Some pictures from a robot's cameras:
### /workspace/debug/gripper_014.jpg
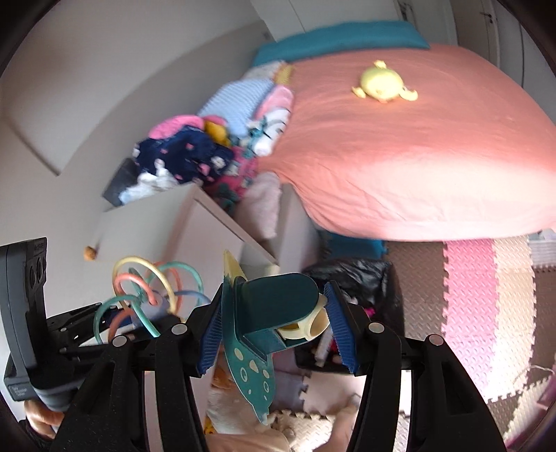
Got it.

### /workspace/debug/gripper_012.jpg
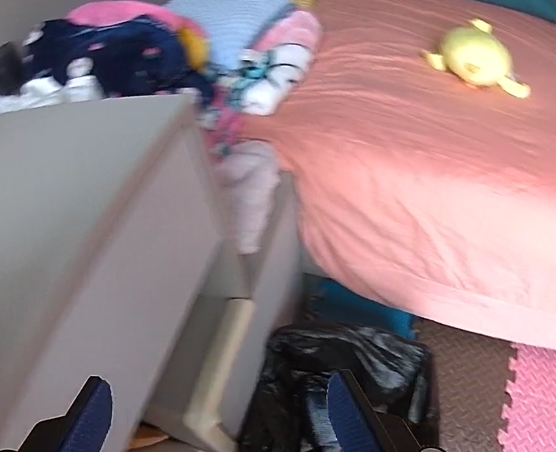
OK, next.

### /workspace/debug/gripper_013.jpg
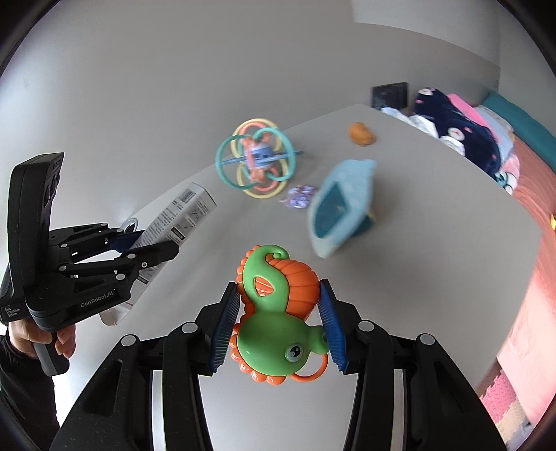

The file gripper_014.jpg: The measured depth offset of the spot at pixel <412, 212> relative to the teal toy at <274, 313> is 517 millimeters.
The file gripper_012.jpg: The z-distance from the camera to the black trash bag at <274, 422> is 634 millimeters.
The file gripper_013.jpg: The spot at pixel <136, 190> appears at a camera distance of 325 millimeters.
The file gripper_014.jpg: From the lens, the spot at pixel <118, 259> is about 322 millimeters away.
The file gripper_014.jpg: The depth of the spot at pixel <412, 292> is 705 millimeters.
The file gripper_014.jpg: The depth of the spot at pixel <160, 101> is 685 millimeters.
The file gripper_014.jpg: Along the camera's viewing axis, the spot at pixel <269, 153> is 696 millimeters out.
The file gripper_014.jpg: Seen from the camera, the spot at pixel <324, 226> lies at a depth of 808 millimeters.
